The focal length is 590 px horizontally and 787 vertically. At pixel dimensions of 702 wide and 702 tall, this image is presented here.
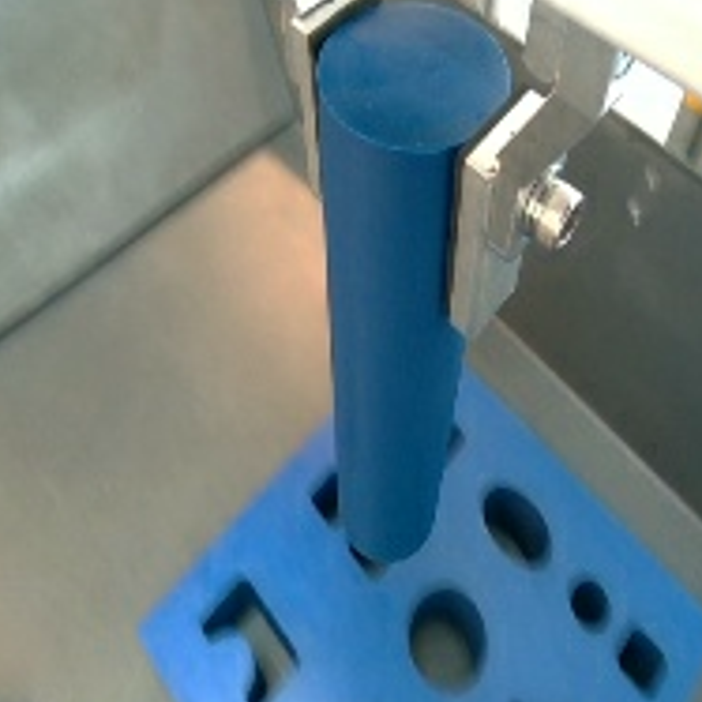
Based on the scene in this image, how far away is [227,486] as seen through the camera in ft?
1.35

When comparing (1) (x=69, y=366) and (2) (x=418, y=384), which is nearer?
(2) (x=418, y=384)

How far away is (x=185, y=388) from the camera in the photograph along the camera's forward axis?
1.468 ft

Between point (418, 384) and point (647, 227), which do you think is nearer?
point (418, 384)

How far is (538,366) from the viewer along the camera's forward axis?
17.88 inches

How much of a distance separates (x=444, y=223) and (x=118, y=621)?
33.5 cm

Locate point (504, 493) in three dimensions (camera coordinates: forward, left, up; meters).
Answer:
(0.361, -0.096, -0.067)

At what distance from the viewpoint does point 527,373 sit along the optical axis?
451 mm

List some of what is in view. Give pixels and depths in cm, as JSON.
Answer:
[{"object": "peg", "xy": [388, 328], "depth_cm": 13.9}]

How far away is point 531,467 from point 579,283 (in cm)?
11.0

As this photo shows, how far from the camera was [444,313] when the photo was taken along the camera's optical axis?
13.9 centimetres

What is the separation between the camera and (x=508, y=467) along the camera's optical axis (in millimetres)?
360

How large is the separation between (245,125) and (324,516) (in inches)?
12.06

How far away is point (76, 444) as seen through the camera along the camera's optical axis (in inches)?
16.87

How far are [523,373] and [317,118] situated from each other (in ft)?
1.15

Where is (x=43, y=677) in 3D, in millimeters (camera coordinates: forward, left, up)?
(359, 186, -148)

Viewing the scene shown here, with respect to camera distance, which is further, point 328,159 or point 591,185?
point 591,185

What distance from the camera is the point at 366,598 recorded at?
326mm
